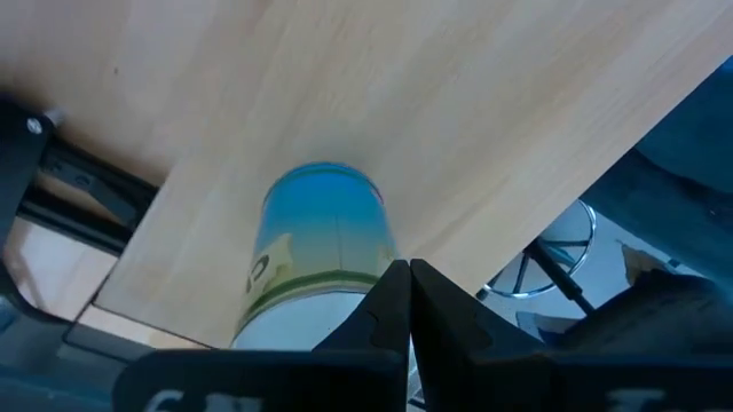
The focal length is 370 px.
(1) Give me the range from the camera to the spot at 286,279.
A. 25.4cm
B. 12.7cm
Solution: B. 12.7cm
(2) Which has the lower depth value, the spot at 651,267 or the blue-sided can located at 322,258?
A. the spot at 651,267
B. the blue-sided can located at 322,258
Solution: B. the blue-sided can located at 322,258
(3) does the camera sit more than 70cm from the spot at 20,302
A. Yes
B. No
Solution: B. No
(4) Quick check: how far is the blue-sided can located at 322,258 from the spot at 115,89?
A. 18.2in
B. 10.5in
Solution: B. 10.5in
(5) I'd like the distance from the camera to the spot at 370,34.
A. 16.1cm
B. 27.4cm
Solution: A. 16.1cm
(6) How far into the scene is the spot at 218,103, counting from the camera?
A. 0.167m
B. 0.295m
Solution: A. 0.167m
